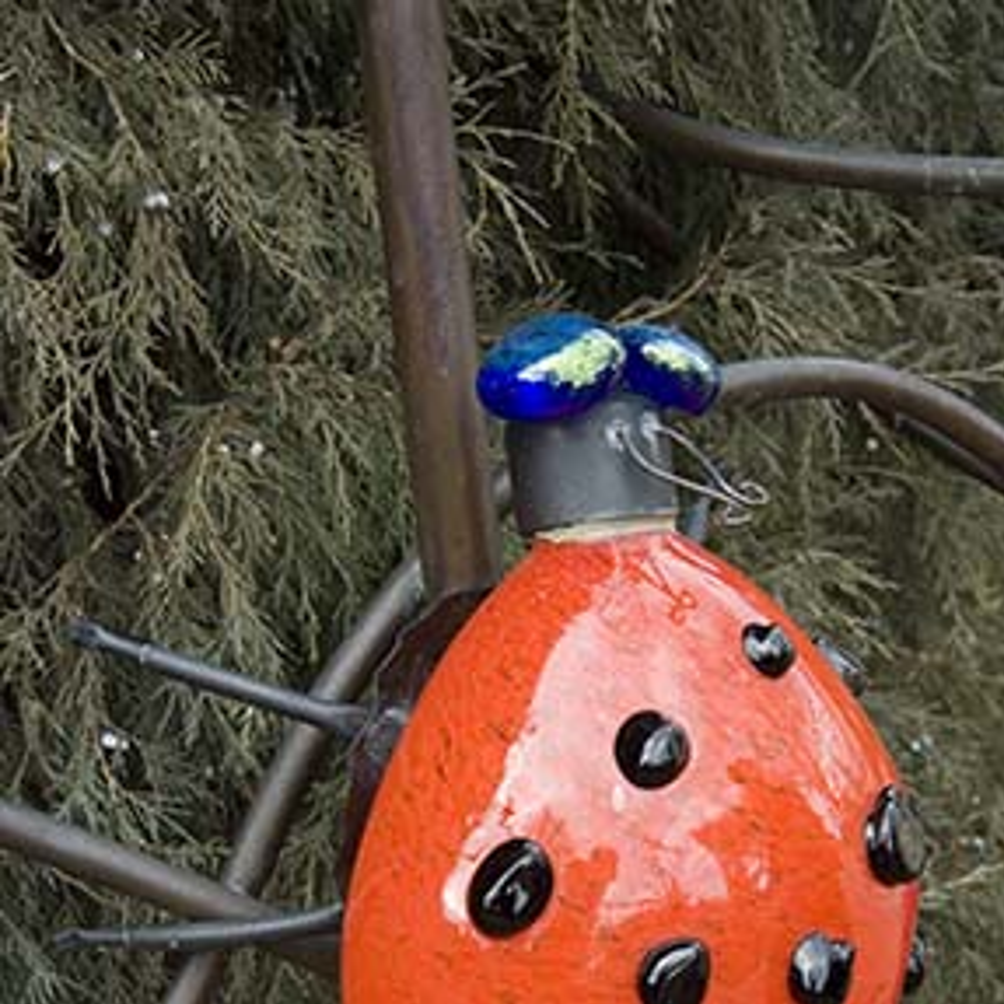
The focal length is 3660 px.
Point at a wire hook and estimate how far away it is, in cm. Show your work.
Position in the image: (711, 470)
Opposite edges: (613, 425), (757, 508)
Size in pixels = √((757 − 613)² + (508 − 425)²) = 166 px
True size ≈ 6.0 cm
Depth = focal length × true size / size in pixels = 3660 × 6.0 / 166 = 132.3 cm
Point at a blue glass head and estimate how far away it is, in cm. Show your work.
Position in the image: (592, 369)
Opposite edges: (481, 372), (715, 365)
Size in pixels = √((715 − 481)² + (372 − 365)²) = 234 px
True size ≈ 8.1 cm
Depth = focal length × true size / size in pixels = 3660 × 8.1 / 234 = 126.7 cm
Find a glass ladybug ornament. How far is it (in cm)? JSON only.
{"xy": [624, 848], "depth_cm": 122.9}
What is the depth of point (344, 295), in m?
1.875
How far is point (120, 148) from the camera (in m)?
1.737
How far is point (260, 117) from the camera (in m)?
1.851
